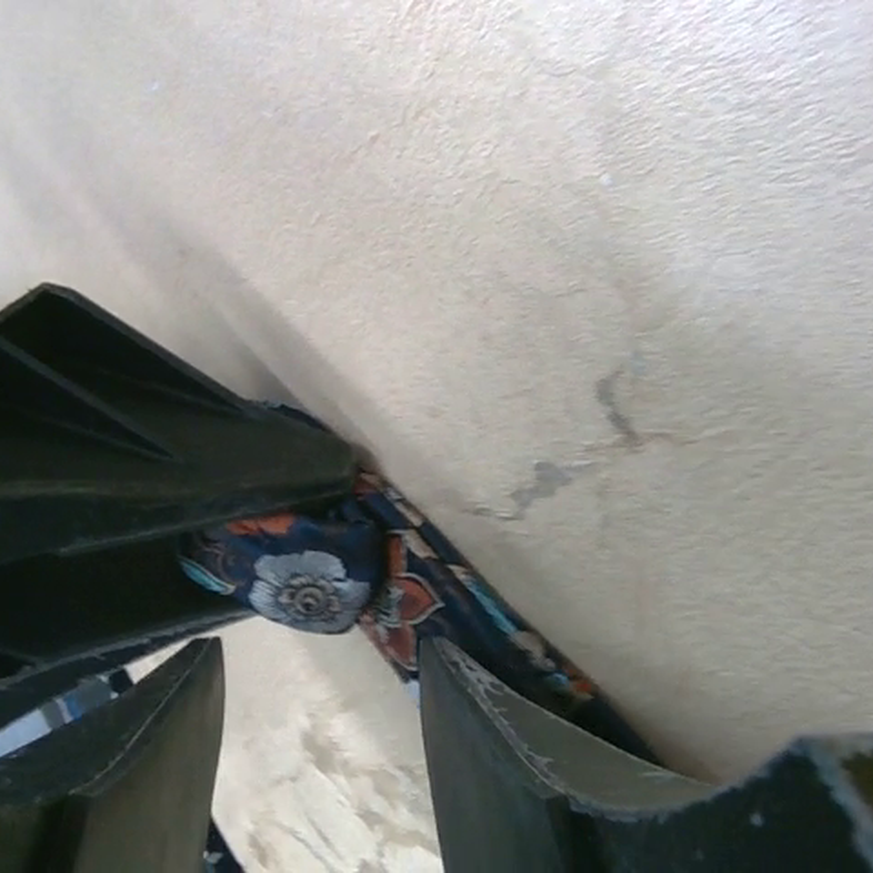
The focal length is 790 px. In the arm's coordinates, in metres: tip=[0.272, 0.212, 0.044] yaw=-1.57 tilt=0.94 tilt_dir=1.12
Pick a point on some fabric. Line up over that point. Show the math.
Fabric: at (350, 568)
Spot straight below the gripper: (437, 582)
Offset right in the image: about -0.016 m
Offset up in the image: about 0.000 m
Image right, in the arm's axes = (cos(yaw), sin(yaw)) = (cos(-1.57), sin(-1.57)) = (0.001, -1.000)
Image up, in the arm's axes = (-sin(yaw), cos(yaw)) = (1.000, 0.001)
Move = offset right * image right + offset up * image up = -0.016 * (0.001, -1.000) + 0.000 * (1.000, 0.001) = (0.000, 0.016) m
New position = tip + move = (0.272, 0.212) + (0.000, 0.016) = (0.272, 0.228) m
Length of the move = sqrt(0.000^2 + 0.016^2) = 0.016 m
Lined up to begin with (within 0.02 m)? 0.016 < 0.02, so yes
